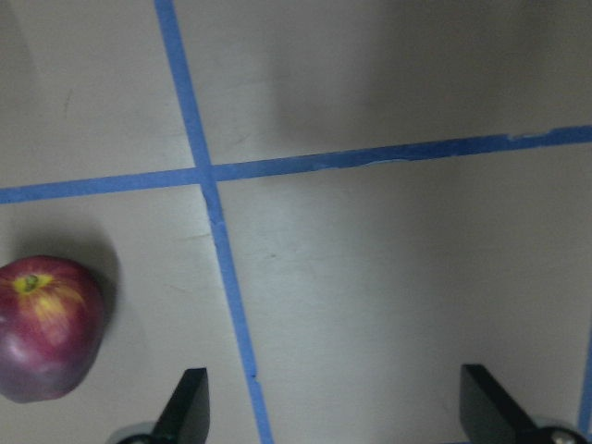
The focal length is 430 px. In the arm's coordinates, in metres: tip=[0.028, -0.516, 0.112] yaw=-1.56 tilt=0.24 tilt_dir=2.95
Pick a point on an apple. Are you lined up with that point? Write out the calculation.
Apple: at (52, 307)
Going straight down, the gripper lands at: (327, 250)
Gap right in the image ≈ -0.151 m
Gap up in the image ≈ -0.010 m
Image right, in the arm's axes = (cos(yaw), sin(yaw)) = (cos(-1.56), sin(-1.56)) = (0.011, -1.000)
Image up, in the arm's axes = (-sin(yaw), cos(yaw)) = (1.000, 0.011)
Move = gap right × image right + gap up × image up = -0.151 × (0.011, -1.000) + (-0.010) × (1.000, 0.011) = (-0.012, 0.151) m
New position = tip + move = (0.028, -0.516) + (-0.012, 0.151) = (0.016, -0.365) m
Distance to move = √((-0.012)² + 0.151²) = 0.151 m
Lined up (within 0.02 m)? 0.151 ≥ 0.02, so no
